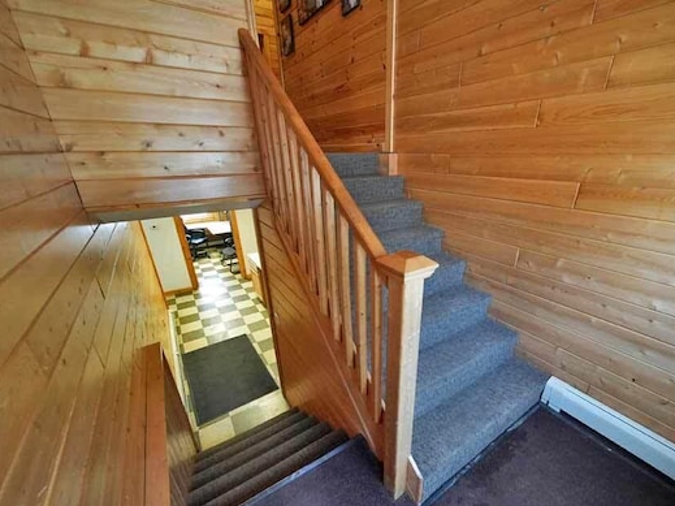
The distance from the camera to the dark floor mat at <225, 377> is 393 centimeters.
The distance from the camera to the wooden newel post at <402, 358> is 140 centimeters.
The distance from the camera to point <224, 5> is 203 centimeters.
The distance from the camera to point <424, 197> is 262 centimeters.
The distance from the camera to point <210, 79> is 211 centimeters.
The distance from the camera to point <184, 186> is 218 centimeters.
